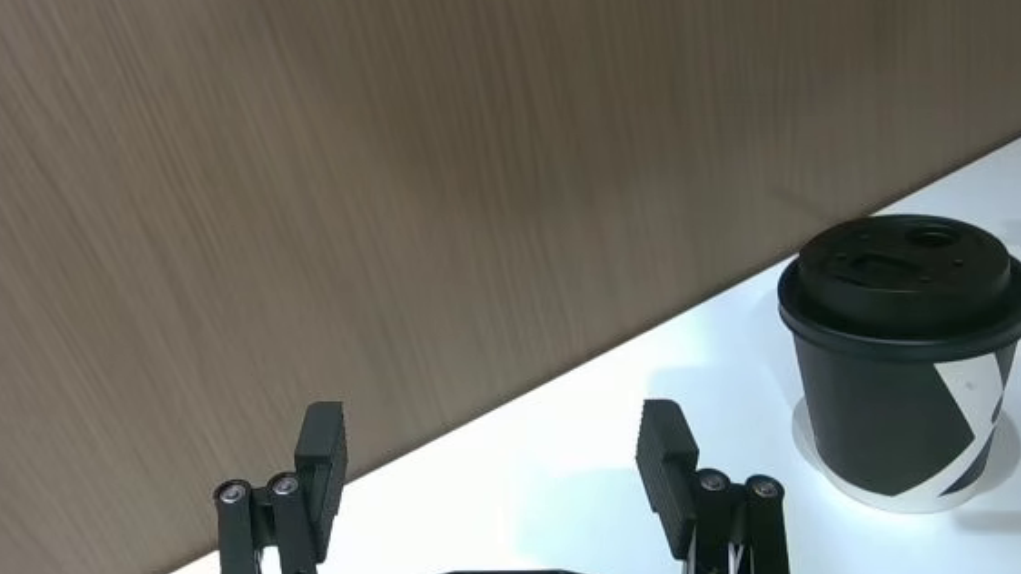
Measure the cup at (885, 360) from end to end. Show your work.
Physical span: about 12.3 cm
Edge pixels: (842, 489), (935, 217)
Span in the image = sqrt((935 - 842)^2 + (489 - 217)^2) = 287 px
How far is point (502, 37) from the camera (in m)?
0.38
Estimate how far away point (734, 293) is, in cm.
50.0
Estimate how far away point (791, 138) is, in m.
0.49
